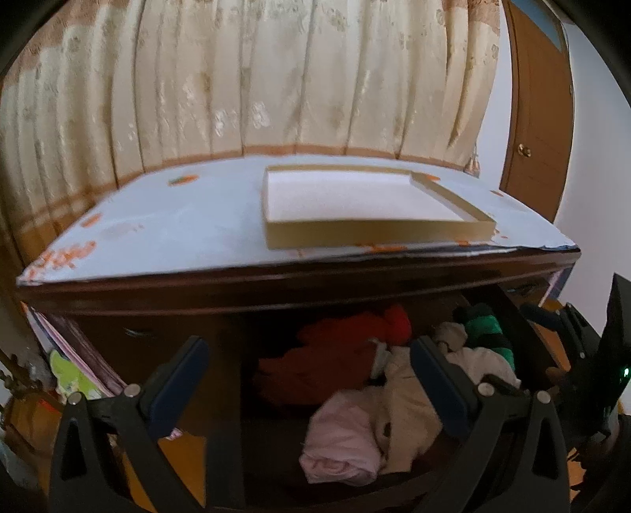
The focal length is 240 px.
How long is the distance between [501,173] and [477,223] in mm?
1010

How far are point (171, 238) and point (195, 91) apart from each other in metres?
0.553

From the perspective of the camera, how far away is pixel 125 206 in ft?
1.162

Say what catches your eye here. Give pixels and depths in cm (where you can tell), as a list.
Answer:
- wooden door (536, 118)
- pink roll (343, 446): 15.8 cm
- dresser drawer (245, 395): 18.9 cm
- pale cloth (158, 233): 25.9 cm
- shallow cardboard tray (375, 233): 23.2 cm

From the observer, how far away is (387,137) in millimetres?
673

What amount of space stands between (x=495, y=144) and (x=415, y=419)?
1.163 metres

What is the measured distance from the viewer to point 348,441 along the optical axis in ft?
0.538

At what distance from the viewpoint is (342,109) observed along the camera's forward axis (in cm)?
61.2

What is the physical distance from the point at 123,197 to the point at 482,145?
49.52 inches

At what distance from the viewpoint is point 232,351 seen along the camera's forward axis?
0.221 m

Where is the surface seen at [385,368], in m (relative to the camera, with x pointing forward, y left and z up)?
(0.246, -0.086, -0.111)

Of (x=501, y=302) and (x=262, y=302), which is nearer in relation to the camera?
(x=262, y=302)

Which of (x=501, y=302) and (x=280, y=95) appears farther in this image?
(x=280, y=95)

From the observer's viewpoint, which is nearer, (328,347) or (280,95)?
(328,347)

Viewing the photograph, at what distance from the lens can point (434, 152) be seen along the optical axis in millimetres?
708

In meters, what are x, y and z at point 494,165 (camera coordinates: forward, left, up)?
(0.796, -0.866, 0.484)

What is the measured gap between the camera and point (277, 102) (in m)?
0.567

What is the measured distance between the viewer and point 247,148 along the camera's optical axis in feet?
2.120
